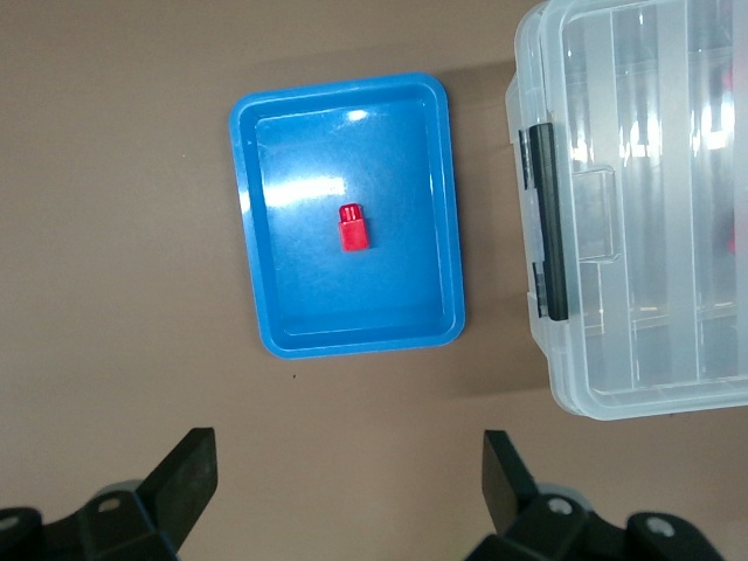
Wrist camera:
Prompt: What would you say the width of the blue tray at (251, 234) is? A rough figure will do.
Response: 0.26 meters.

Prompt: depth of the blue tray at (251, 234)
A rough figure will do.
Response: 0.57 meters.

